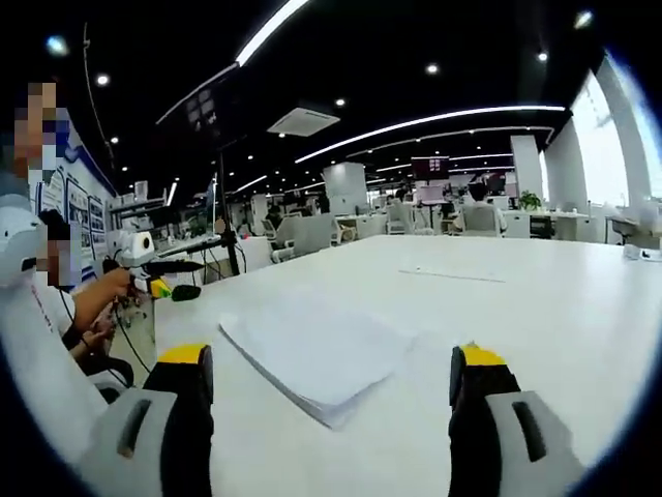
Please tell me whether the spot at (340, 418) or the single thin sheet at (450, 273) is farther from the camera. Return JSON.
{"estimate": "single thin sheet at (450, 273)"}
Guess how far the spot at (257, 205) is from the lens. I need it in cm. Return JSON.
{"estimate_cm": 514.9}
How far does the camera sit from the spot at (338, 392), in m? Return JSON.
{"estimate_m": 0.186}
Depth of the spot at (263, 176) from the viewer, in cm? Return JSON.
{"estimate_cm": 509.2}
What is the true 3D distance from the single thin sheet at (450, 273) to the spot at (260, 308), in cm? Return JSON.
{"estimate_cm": 44.6}
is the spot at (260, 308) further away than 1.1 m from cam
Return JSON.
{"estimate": false}
